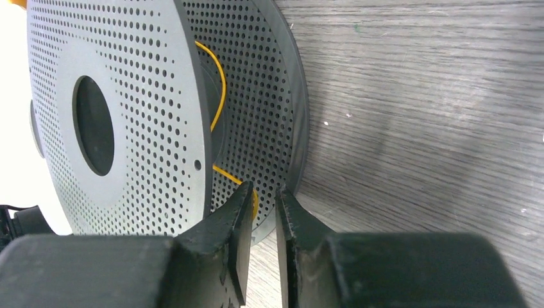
<question>Does the hand's line of travel pass the dark grey perforated plastic spool at (240, 27) at a distance of 3 centimeters or less? (yes/no)</question>
<answer>no</answer>
<question>find the forward offset of the dark grey perforated plastic spool at (240, 27) from the fingertips along the gripper's pointing direction
(in cm) Digits only.</question>
<answer>6.6</answer>
